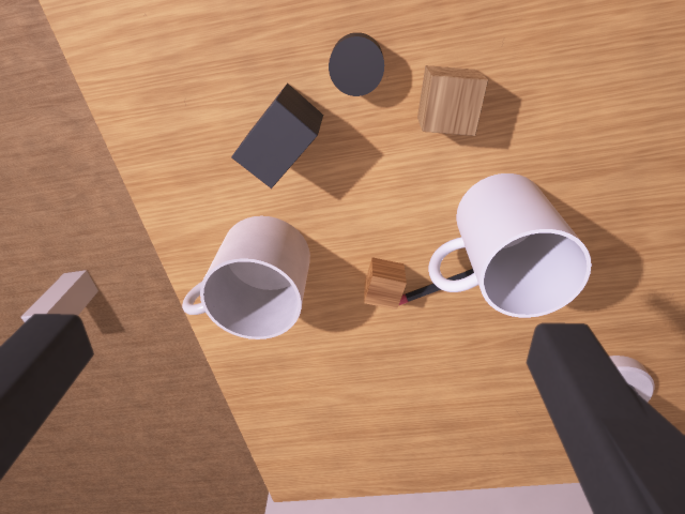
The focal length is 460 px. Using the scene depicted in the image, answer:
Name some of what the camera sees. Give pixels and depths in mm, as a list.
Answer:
- pencil (430,288): 469 mm
- cap (356,64): 341 mm
- block (279,136): 340 mm
- cube (452,100): 337 mm
- mug (523,262): 416 mm

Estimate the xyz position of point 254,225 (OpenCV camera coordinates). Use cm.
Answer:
(-8.3, -3.0, 42.6)

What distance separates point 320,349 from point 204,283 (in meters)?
0.189

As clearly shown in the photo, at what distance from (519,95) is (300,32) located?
0.603ft

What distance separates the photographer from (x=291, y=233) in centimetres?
43.4

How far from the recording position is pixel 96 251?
1.542 m

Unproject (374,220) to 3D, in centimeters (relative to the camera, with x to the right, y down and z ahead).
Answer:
(3.0, -3.6, 43.9)

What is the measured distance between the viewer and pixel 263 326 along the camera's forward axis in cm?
43.4

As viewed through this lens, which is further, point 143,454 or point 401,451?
point 143,454

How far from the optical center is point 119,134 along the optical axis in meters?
0.404

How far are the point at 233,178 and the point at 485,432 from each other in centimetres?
45.4

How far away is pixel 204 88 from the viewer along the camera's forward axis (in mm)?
380

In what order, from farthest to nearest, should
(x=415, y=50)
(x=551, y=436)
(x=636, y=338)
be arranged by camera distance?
(x=551, y=436), (x=636, y=338), (x=415, y=50)

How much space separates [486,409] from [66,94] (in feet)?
4.390

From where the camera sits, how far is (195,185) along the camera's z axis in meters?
0.427

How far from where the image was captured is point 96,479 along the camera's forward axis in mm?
2273

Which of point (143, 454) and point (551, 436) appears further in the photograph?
point (143, 454)

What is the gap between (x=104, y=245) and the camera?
5.017 ft
